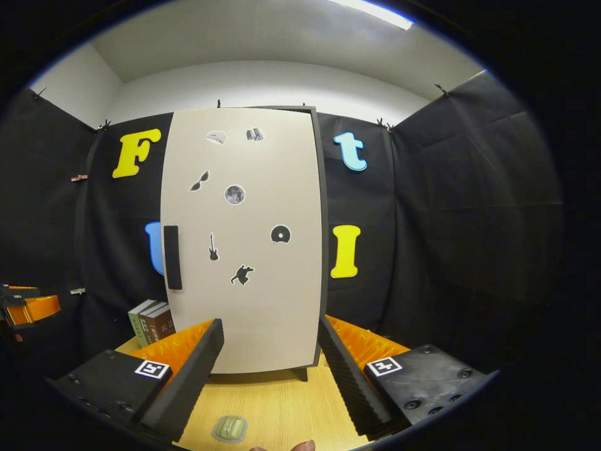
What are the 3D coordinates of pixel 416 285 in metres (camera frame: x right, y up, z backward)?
(0.590, -0.324, -0.845)

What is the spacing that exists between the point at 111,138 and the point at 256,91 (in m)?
0.803

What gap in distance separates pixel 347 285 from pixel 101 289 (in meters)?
1.128

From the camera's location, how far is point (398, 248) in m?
0.985

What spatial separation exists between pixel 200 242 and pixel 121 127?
90.9 centimetres

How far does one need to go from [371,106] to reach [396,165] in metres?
0.501

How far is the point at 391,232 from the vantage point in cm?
100.7

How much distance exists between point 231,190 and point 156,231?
0.525 metres

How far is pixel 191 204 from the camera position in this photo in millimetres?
247

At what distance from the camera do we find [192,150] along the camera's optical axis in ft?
0.808

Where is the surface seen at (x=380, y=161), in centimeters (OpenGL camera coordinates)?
(45.7, 39.3, -100.4)

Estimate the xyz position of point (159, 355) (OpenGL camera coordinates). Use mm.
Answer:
(-71, -81, -66)

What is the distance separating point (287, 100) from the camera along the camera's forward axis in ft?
2.975

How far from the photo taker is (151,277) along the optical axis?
23.34 inches

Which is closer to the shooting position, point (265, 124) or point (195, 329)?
point (195, 329)

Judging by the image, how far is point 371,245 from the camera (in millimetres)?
974

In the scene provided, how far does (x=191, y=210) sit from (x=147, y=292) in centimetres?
63.5

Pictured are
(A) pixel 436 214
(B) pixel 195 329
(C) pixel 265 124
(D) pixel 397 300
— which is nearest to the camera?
(B) pixel 195 329

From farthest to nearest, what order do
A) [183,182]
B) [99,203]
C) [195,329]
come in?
1. [99,203]
2. [183,182]
3. [195,329]

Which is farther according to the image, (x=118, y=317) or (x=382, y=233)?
(x=382, y=233)

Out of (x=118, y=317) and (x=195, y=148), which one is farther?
(x=118, y=317)

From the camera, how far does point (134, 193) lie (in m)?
0.574

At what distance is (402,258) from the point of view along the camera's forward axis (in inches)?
37.58
